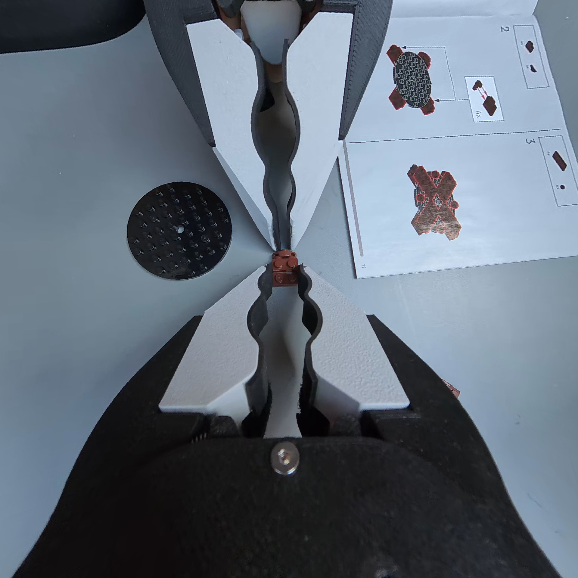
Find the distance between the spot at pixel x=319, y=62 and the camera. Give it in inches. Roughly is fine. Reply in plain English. 4 in.
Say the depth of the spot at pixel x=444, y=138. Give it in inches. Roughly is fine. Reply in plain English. Somewhere near 7 in.
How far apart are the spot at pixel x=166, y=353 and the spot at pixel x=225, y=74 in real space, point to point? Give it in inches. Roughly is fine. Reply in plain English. roughly 4 in
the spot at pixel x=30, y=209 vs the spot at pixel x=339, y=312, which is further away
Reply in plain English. The spot at pixel x=30, y=209, by depth.
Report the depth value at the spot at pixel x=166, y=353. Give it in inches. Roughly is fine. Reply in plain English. About 3 in.
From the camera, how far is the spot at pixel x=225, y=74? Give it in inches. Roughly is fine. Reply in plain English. I'd say 4 in.
